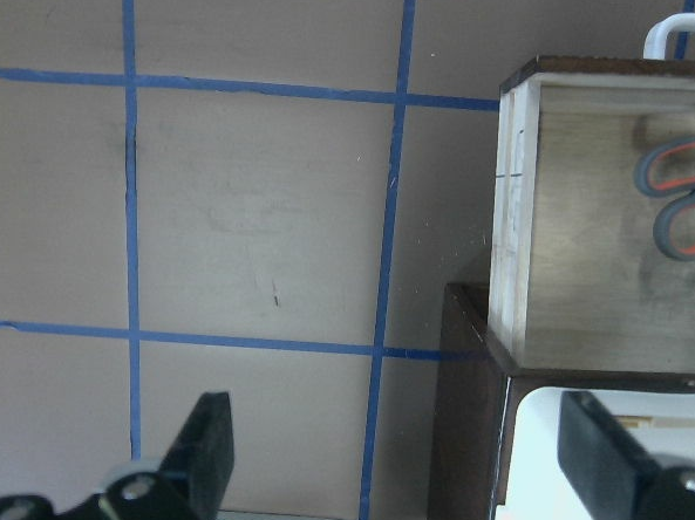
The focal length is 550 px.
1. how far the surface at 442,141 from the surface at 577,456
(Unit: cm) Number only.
39.5
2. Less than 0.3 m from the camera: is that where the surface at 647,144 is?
no
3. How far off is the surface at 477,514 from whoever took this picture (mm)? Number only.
357
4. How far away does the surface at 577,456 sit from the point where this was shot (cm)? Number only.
12.9
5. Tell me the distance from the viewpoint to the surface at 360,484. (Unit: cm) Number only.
56.8
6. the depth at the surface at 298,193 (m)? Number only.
0.505
